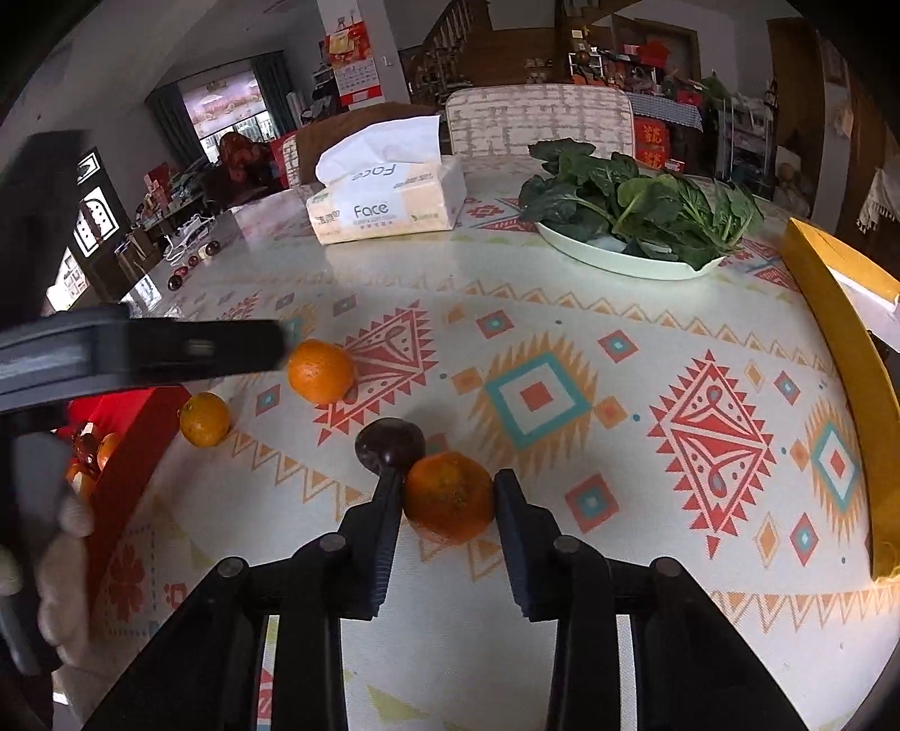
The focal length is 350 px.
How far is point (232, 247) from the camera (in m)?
0.44
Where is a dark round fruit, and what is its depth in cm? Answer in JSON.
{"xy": [390, 442], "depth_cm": 12.9}
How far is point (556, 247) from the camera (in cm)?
23.0
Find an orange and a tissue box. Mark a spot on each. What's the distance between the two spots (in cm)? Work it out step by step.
Orange: at (449, 495), depth ~ 10.6 cm
Tissue box: at (388, 206), depth ~ 26.6 cm
Gap in the image plane ~ 19.8 cm
Depth gap = 26.6 - 10.6 = 16.0 cm
Straight-line distance = sqrt(gap in the image plane**2 + depth gap**2) = sqrt(19.8**2 + 16.0**2) = 25.5 cm
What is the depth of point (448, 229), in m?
0.28
